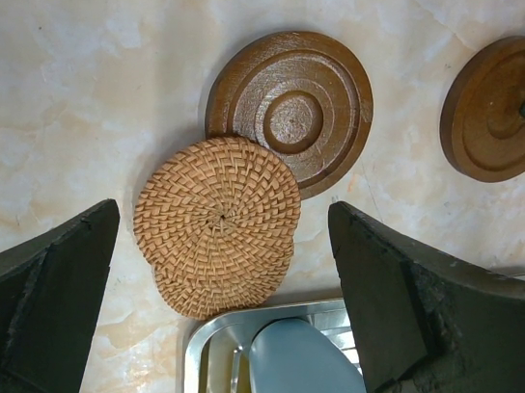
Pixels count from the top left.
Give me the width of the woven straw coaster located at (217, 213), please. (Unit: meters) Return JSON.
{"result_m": 0.106}
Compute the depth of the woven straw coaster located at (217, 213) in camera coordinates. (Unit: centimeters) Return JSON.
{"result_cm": 23.8}
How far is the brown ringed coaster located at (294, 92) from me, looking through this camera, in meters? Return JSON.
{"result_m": 0.234}
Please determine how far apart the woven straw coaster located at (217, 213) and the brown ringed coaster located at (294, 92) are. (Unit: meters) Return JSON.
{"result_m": 0.089}
